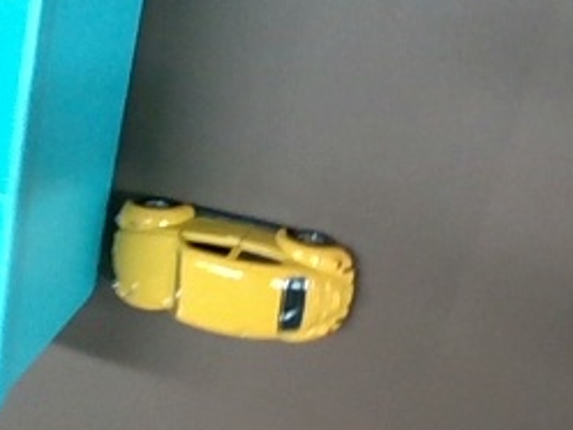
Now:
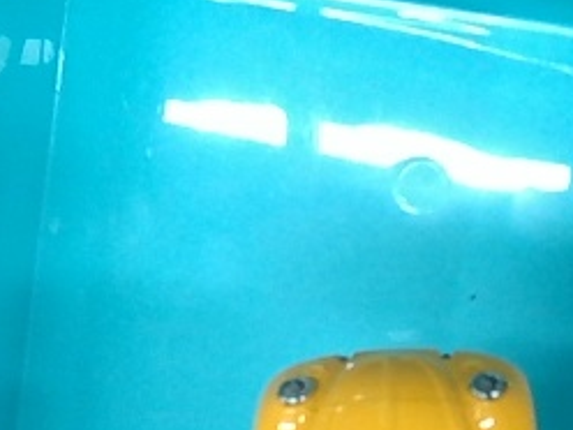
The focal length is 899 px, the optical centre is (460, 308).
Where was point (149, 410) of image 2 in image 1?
out of view
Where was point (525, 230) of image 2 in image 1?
out of view
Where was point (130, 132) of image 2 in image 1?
out of view
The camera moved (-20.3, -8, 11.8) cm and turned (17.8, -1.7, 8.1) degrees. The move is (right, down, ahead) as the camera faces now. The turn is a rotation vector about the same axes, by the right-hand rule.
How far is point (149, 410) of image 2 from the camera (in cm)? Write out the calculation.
Match in image 1: out of view, so can't triangulate
Depth by eye: about 27.2 cm
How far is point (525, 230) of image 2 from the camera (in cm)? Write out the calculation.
Match in image 1: out of view, so can't triangulate
Depth by eye: about 25.6 cm
